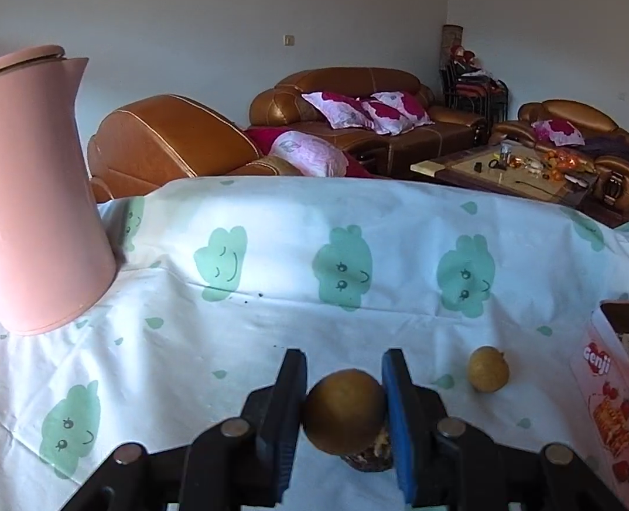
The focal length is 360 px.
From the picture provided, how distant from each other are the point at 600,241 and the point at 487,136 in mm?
3550

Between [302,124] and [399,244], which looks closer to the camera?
[399,244]

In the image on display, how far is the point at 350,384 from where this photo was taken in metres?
0.10

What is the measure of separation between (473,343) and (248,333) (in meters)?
0.15

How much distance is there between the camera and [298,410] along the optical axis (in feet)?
0.33

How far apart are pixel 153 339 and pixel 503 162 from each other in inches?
75.66

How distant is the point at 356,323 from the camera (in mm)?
239

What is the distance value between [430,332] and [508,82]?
174.64 inches

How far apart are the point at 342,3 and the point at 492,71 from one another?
2097mm

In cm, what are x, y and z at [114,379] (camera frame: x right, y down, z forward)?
(-12.5, 7.4, 18.7)

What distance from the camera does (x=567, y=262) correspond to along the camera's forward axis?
228mm

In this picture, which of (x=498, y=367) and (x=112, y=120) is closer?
(x=498, y=367)

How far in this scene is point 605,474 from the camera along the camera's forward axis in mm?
116

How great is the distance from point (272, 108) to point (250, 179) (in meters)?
2.23

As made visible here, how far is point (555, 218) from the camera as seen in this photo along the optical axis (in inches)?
9.41

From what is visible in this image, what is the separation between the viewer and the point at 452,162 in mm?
1683

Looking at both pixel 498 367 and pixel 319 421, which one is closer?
pixel 319 421

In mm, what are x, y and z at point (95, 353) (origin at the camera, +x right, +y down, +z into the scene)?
(-151, 65, 205)

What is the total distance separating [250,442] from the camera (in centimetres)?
7.5

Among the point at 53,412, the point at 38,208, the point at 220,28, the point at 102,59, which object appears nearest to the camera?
the point at 53,412

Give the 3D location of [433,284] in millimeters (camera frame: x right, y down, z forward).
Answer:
(87, 21, 252)

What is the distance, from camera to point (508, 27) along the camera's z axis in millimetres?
3139

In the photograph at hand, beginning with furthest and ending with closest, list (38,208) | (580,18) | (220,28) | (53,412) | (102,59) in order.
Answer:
(580,18) → (220,28) → (102,59) → (38,208) → (53,412)
